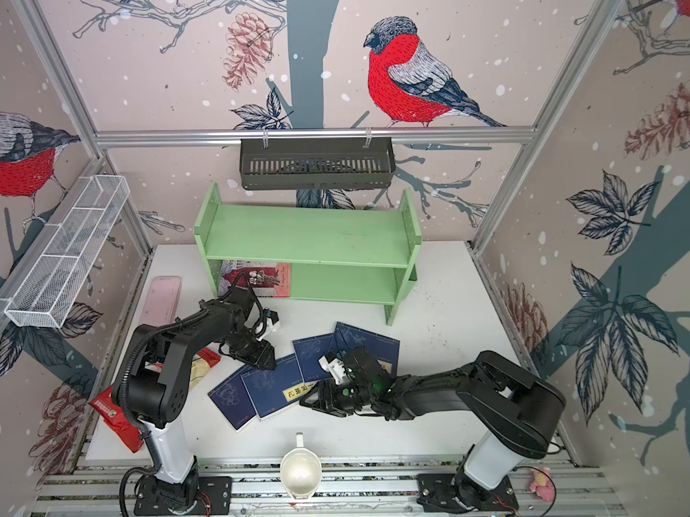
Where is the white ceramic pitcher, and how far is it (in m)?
(301, 468), 0.766 m
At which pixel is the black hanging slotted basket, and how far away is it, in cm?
(266, 163), 95.3 cm
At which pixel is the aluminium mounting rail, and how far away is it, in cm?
(542, 492), 72.9 cm
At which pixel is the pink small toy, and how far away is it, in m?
(541, 483), 0.738 m
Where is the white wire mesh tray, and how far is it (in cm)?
(55, 276), 74.4 cm
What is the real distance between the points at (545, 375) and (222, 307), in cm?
88.4
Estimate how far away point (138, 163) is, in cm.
102.1
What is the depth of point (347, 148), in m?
0.953
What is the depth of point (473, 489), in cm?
64.3
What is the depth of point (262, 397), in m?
0.865
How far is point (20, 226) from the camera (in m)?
0.730
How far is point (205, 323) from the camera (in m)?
0.615
